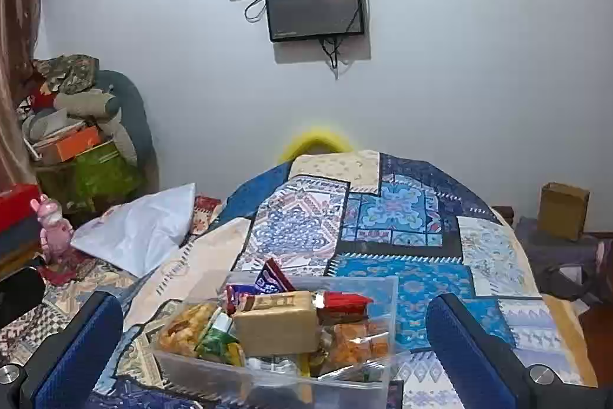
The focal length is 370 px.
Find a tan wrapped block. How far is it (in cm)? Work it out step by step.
Location: (276, 329)
Edge pixels: (232, 326), (319, 322)
Apparent size = √((319 - 232)² + (326 - 322)²) = 87 px
Physical size ≈ 8.2 cm
Distance = focal length × physical size / apparent size = 370 × 8.2 / 87 = 34.9 cm
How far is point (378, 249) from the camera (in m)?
0.625
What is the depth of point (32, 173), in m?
1.618
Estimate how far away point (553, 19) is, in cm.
102.1
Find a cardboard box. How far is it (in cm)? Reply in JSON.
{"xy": [563, 210], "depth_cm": 104.4}
